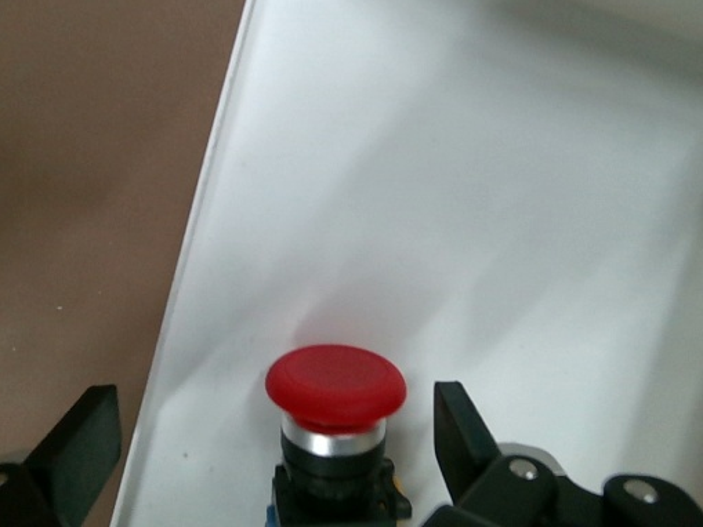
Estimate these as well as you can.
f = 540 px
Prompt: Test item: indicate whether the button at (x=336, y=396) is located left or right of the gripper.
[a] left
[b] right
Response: [b]

